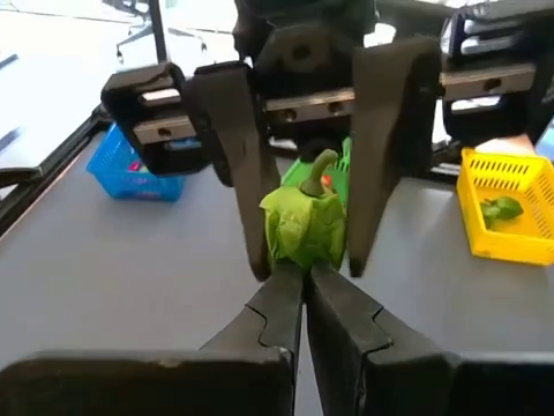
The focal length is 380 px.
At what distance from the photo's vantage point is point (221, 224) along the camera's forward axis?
463 millimetres

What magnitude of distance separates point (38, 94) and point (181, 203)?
2407 millimetres

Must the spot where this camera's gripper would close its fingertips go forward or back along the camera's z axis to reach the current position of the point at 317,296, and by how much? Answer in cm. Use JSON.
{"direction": "back", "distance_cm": 2.7}

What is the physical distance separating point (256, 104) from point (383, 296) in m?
0.32

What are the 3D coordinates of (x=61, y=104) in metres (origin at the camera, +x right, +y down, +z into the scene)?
(-1.318, -0.631, 2.252)

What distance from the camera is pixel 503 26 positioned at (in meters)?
0.13

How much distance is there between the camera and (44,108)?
2218mm

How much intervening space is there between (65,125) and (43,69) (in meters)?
0.79

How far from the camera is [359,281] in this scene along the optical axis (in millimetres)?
414

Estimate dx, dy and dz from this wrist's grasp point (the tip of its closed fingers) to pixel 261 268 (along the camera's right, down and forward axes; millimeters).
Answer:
(-13, -2, 4)

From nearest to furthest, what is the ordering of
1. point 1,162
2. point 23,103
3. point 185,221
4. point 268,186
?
point 268,186 < point 185,221 < point 1,162 < point 23,103

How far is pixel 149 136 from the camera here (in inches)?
6.89

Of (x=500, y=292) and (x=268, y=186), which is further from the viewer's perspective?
(x=500, y=292)

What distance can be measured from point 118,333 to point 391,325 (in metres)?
0.35

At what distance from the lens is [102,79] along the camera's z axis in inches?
98.92

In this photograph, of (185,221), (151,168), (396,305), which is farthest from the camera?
(185,221)

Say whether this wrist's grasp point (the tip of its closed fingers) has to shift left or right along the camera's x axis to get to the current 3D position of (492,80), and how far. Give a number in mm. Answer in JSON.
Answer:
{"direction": "right", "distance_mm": 74}

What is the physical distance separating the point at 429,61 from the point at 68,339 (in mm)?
374

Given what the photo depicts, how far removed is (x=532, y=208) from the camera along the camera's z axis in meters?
0.49

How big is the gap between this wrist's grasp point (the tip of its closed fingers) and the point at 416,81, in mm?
76

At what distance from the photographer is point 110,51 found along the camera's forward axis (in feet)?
9.26

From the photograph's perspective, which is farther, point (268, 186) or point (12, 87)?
point (12, 87)

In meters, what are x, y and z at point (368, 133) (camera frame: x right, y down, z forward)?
(0.030, -0.024, 0.124)

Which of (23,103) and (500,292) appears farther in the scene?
(23,103)

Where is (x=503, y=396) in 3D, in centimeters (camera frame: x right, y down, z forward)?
(2.2, 1.8, 3.6)

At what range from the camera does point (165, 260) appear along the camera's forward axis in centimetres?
41.8

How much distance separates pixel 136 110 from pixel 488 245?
40.8 cm
